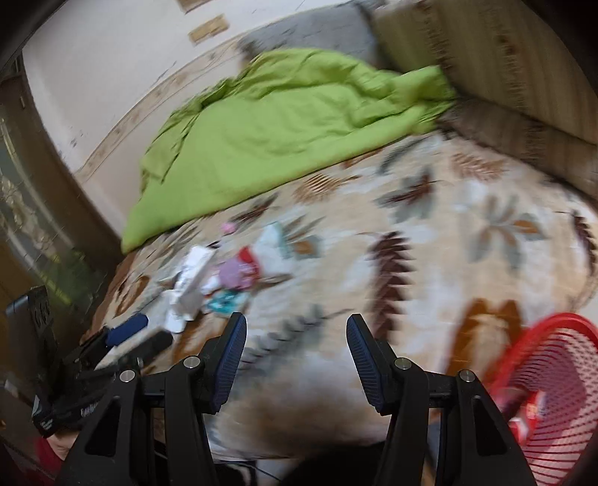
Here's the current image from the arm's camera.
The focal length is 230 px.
depth of the spot at pixel (342, 176)
(in centimeters) Digits only. 50
Distance from camera: which is greater, the spot at pixel (290, 364) or the spot at pixel (111, 214)? spot at pixel (111, 214)
What's the z-distance of the spot at pixel (434, 178) from the camera? (in centimeters) Digits only. 35
Depth of the spot at pixel (236, 308) from the viewer? (in centimeters) Digits only. 31
